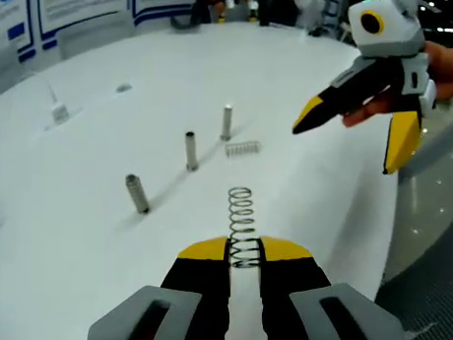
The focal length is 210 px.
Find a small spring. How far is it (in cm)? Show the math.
Location: (247, 147)
Edge pixels: (225, 151), (260, 146)
Size in the image = sqrt((260 - 225)^2 + (151 - 146)^2) = 35 px
Actual size ≈ 5.5 cm
Depth = focal length * actual size / size in the image = 210 * 5.5 / 35 = 33.0 cm
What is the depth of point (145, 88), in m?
0.442
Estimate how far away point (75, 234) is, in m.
0.169
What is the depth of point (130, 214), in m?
0.208
